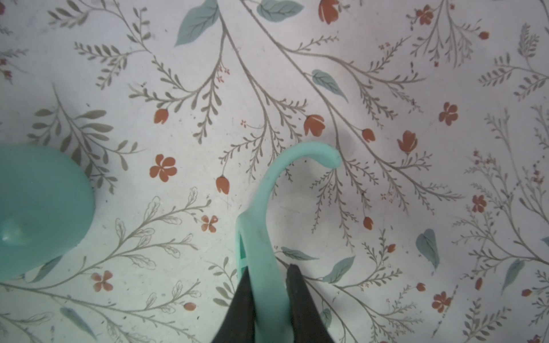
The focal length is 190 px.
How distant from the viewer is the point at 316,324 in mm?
61

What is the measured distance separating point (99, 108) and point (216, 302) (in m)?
0.142

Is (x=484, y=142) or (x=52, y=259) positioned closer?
(x=52, y=259)

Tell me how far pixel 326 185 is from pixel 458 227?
11.8 centimetres

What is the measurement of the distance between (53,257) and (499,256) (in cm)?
32.4

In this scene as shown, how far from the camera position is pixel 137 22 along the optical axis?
11.9cm

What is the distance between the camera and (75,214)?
110 millimetres

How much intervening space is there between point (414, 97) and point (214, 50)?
14.9 cm

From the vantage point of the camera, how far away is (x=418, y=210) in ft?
0.494

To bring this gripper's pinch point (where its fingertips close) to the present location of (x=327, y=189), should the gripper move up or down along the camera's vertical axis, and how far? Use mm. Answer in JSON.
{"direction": "up", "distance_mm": 36}

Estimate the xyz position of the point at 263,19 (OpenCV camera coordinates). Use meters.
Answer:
(-0.006, -0.093, 0.128)

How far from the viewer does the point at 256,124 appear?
0.132m

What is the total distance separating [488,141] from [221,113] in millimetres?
212

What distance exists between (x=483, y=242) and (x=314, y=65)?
19.5cm

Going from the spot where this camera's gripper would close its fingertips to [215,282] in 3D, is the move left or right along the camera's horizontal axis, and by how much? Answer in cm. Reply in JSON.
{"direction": "left", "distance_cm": 4.0}

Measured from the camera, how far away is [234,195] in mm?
132

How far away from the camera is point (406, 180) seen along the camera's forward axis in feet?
0.485

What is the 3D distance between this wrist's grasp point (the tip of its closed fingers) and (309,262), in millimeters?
56

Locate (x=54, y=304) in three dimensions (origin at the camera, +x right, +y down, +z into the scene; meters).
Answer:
(-0.140, 0.081, 0.123)

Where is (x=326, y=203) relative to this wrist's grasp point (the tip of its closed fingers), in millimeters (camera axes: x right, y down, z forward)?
(39, -27, 46)

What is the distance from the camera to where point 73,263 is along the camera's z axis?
12.3cm

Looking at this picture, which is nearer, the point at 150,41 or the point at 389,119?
the point at 150,41

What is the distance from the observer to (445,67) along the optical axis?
147 millimetres

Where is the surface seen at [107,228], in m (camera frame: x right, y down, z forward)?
(-0.106, 0.036, 0.124)
